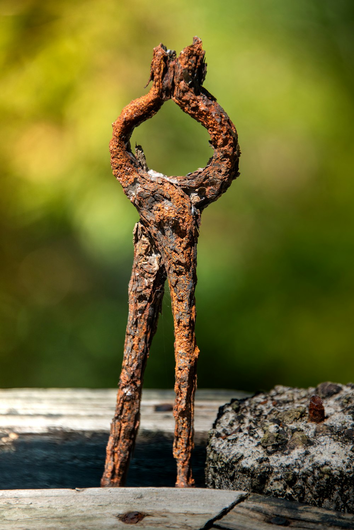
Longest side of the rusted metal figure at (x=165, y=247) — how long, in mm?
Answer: 195 mm
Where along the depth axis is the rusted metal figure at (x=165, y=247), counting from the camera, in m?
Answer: 0.339 m
